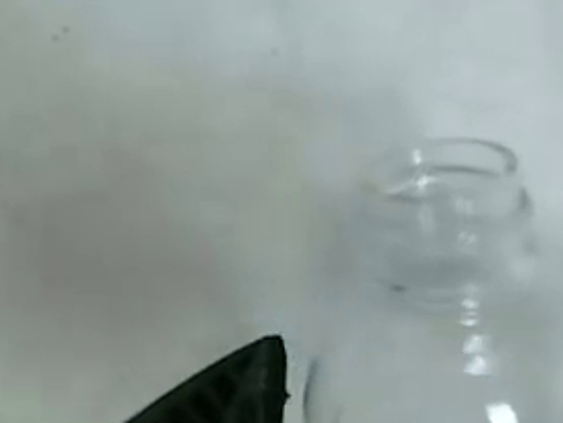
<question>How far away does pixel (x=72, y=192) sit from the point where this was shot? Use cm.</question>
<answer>About 14.6 centimetres</answer>
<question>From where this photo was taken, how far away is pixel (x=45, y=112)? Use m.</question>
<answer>About 0.141 metres</answer>
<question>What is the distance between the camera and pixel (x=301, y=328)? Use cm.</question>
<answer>About 15.2 centimetres</answer>
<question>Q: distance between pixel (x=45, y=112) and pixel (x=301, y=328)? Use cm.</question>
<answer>About 5.2 centimetres</answer>
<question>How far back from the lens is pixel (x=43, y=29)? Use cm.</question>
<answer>About 13.6 centimetres</answer>
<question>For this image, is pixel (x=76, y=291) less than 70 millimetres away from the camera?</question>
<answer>No</answer>
